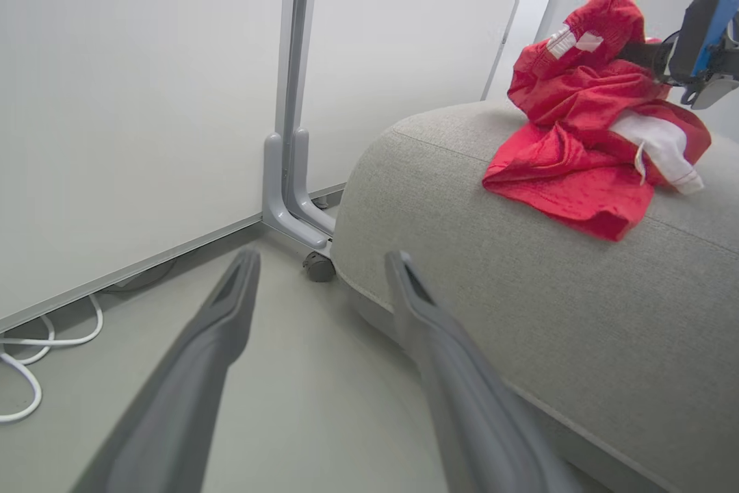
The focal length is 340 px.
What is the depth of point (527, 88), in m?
0.34
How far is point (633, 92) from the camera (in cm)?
28.3
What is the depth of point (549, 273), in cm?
30.3
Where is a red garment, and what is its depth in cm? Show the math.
Position in the image: (562, 170)
Edge pixels: (525, 49), (645, 210)
Size in pixels = sqrt((645 - 525)**2 + (210 - 49)**2) = 201 px
True size ~ 18.7 cm
Depth = focal length * true size / size in pixels = 340 * 18.7 / 201 = 31.6 cm
